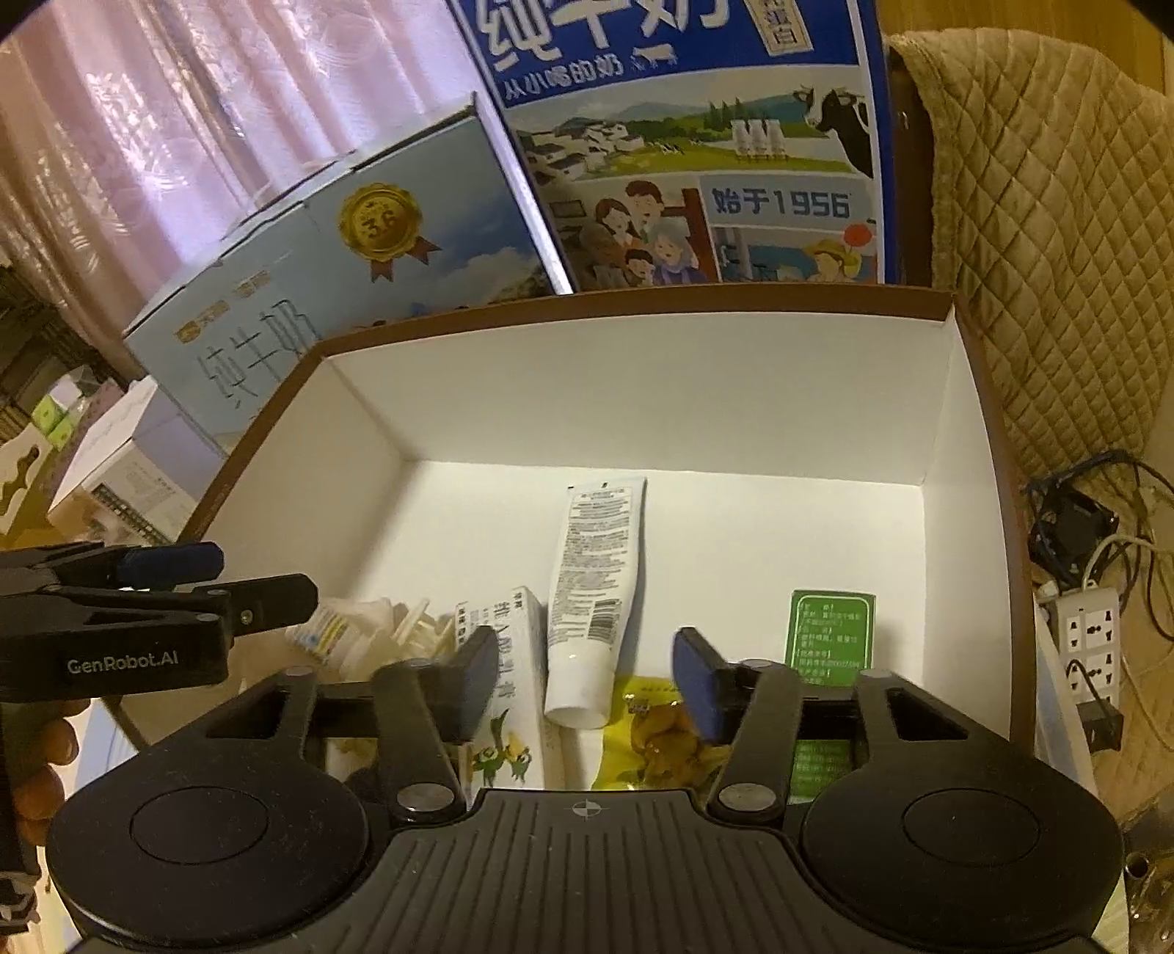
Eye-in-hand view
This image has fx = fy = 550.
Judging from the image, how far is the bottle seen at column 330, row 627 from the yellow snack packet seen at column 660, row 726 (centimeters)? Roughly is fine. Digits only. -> 16
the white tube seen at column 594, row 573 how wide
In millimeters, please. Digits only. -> 39
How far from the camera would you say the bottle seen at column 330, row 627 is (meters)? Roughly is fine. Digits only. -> 0.25
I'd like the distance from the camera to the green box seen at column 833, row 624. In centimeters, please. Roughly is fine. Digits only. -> 17
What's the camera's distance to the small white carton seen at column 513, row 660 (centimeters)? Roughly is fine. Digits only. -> 24
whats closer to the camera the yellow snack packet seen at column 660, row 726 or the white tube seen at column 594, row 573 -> yellow snack packet
